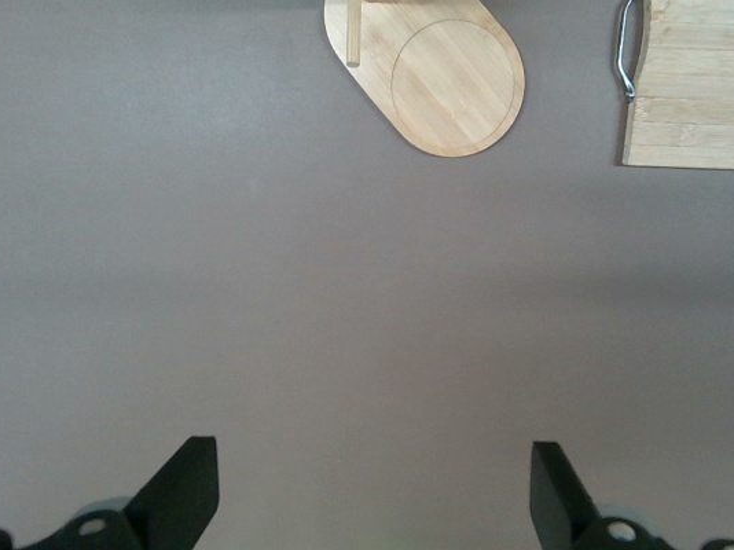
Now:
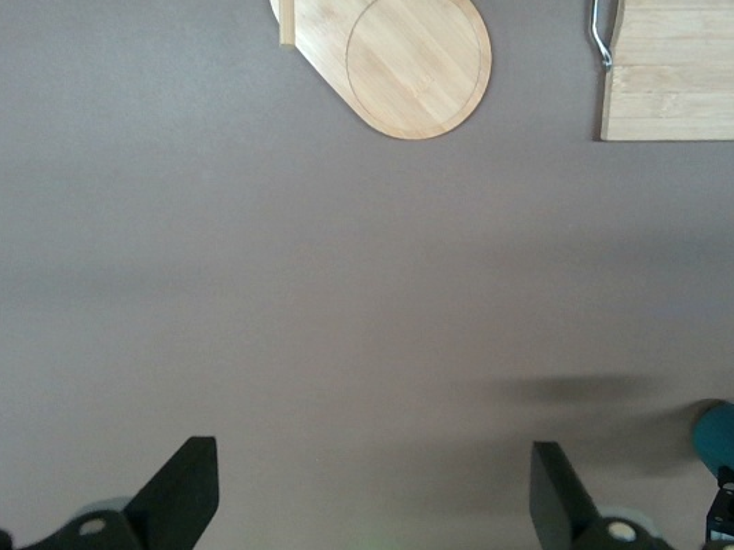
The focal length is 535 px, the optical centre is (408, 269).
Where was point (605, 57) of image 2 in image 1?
[629, 88]
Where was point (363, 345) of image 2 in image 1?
[390, 350]
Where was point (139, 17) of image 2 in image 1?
[204, 35]
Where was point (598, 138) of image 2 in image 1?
[620, 162]
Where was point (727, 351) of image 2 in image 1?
out of view
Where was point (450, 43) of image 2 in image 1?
[487, 70]
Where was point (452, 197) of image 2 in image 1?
[482, 212]
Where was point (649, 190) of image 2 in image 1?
[666, 213]
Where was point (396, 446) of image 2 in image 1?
[416, 449]
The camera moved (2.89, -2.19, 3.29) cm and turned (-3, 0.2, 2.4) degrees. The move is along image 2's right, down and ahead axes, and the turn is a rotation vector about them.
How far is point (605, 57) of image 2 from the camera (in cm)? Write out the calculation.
In image 1: (629, 88)
Lens distortion: small
With the camera's turn undone = (629, 88) rotated by (3, -0.2, -2.4) degrees = (623, 47)
Disparity in x = 623 - 605 = 18 px
Pixels from centre = 623 - 408 = 215 px
Depth = (focal length · move right - pixels from centre · move ahead) / disparity = (535 · 2.89 - 215 · 3.29) / 18 = (1546.15 - 707.35) / 18 = 838.8 / 18 = 46.6 cm
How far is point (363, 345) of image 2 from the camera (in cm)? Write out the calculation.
In image 1: (390, 350)
Lens distortion: small
With the camera's turn undone = (390, 350) rotated by (3, -0.2, -2.4) degrees = (391, 322)
Disparity in x = 391 - 363 = 28 px
Pixels from centre = 391 - 408 = -17 px
Depth = (focal length · move right - pixels from centre · move ahead) / disparity = (535 · 2.89 - (-17) · 3.29) / 28 = (1546.15 - (-55.93)) / 28 = 1602.08 / 28 = 57.2 cm
